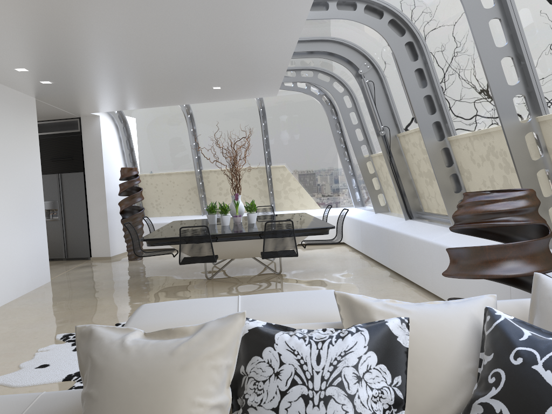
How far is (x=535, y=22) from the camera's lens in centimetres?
331

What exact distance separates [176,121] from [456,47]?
6961 millimetres

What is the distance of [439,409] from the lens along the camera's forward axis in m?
1.44

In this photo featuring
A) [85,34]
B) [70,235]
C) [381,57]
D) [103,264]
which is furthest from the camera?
[70,235]

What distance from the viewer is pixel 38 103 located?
7.91 meters

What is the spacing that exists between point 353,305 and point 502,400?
0.54 m

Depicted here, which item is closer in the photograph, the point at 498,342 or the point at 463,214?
the point at 498,342

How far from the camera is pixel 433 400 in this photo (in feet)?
4.75

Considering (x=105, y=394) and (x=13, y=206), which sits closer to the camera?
(x=105, y=394)

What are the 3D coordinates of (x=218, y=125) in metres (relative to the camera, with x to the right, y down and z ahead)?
(-1.23, -1.72, 10.15)

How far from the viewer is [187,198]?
1075 centimetres

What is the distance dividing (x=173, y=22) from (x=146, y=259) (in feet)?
19.5

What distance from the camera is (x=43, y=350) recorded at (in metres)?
4.22

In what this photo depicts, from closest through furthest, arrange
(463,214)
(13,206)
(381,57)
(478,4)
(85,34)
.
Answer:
1. (463,214)
2. (478,4)
3. (85,34)
4. (381,57)
5. (13,206)

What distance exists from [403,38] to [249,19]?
5.53 ft

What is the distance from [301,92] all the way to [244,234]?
14.5 feet

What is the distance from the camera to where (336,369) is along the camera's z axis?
53.9 inches

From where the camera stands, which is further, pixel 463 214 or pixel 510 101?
pixel 510 101

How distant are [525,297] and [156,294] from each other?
4397mm

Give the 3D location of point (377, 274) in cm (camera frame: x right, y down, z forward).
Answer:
(141, 94, 669)

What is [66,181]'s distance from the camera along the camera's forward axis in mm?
9760

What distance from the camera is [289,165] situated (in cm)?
1021

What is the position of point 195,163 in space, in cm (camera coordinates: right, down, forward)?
(-172, -95, 1029)
